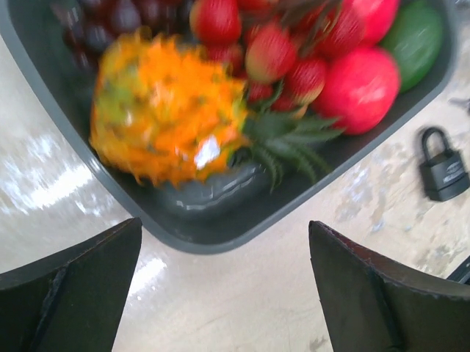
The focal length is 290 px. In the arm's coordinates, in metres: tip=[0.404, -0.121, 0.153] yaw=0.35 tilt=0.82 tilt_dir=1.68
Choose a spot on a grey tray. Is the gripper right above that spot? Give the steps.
Grey tray: pixel (211, 218)
Going straight down, the gripper lands at: (194, 197)
Error right in the image: about 0.015 m
Error up in the image: about -0.018 m
Image right, in the arm's axes = (cos(yaw), sin(yaw)) = (cos(0.35), sin(0.35)) = (0.939, 0.343)
Image up, in the arm's axes = (-sin(yaw), cos(yaw)) = (-0.343, 0.939)
Move = error right * image right + error up * image up = 0.015 * (0.939, 0.343) + (-0.018) * (-0.343, 0.939) = (0.020, -0.012) m
Goal = tip + move = (0.404, -0.121) + (0.020, -0.012) = (0.424, -0.133) m
Distance to move = sqrt(0.020^2 + (-0.012)^2) = 0.023 m
Lined up (within 0.02 m)? 0.023 >= 0.02, so no
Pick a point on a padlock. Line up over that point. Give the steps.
Padlock: pixel (444, 175)
Going straight down, the gripper lands at: (194, 197)
Error right in the image: about 0.299 m
Error up in the image: about 0.021 m
Image right, in the arm's axes = (cos(yaw), sin(yaw)) = (cos(0.35), sin(0.35)) = (0.939, 0.343)
Image up, in the arm's axes = (-sin(yaw), cos(yaw)) = (-0.343, 0.939)
Move = error right * image right + error up * image up = 0.299 * (0.939, 0.343) + 0.021 * (-0.343, 0.939) = (0.274, 0.122) m
Goal = tip + move = (0.404, -0.121) + (0.274, 0.122) = (0.678, 0.001) m
Distance to move = sqrt(0.274^2 + 0.122^2) = 0.300 m
Already lined up (within 0.02 m)? 0.300 >= 0.02, so no
